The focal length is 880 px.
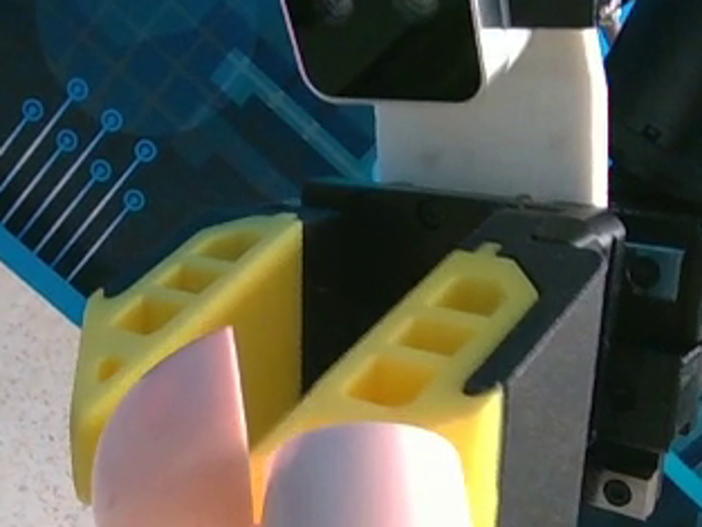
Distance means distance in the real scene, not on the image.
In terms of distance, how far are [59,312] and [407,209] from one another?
0.607 meters

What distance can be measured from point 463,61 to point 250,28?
576 millimetres

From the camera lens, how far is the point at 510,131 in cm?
17.4

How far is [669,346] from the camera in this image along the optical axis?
0.553 feet

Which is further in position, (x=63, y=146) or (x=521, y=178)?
(x=63, y=146)

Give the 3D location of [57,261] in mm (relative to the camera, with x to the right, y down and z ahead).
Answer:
(-256, -1, 764)

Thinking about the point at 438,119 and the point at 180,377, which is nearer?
the point at 180,377

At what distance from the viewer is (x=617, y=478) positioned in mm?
175

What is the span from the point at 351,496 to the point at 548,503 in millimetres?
67

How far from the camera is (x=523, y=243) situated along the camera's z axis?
147mm

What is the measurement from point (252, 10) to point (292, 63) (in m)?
0.051

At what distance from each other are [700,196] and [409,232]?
86 mm

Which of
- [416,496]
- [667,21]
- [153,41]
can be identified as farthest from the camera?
[153,41]

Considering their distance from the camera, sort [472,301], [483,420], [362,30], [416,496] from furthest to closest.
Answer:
[362,30], [472,301], [483,420], [416,496]

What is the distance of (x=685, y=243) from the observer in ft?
0.540

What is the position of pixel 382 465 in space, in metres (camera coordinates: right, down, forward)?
(0.003, 0.018, 0.077)

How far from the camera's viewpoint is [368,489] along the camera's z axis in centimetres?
7.6

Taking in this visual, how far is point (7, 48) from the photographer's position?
0.730 meters

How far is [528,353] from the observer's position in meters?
0.120

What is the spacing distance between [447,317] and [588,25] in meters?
0.061

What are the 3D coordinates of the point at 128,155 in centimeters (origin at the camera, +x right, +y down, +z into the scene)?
(-18.5, -8.9, 74.0)

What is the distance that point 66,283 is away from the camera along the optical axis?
2.508 ft

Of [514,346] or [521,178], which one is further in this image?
[521,178]
